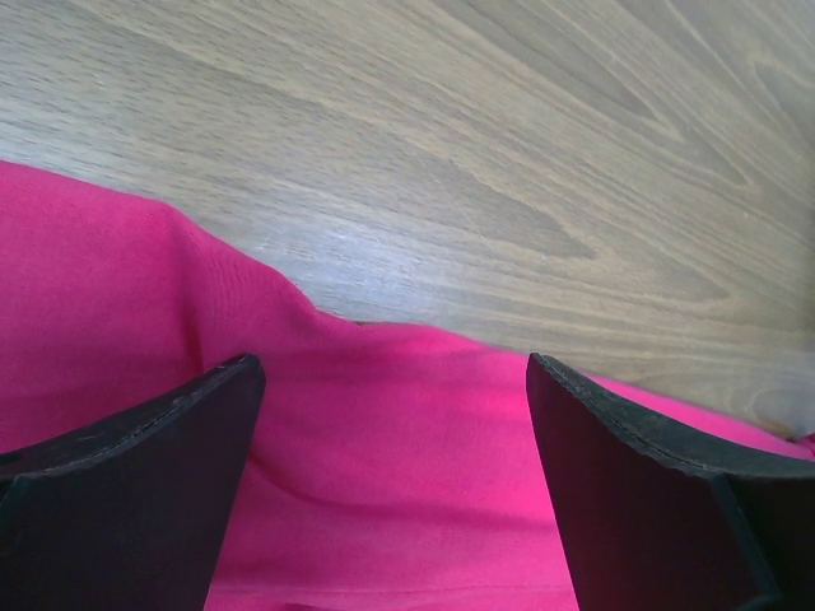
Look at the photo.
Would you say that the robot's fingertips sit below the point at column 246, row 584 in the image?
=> No.
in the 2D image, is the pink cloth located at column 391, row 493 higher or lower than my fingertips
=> In the 2D image, the pink cloth located at column 391, row 493 appears lower than the fingertips.
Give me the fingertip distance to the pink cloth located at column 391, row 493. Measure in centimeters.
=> Around 5.4 cm to the pink cloth.
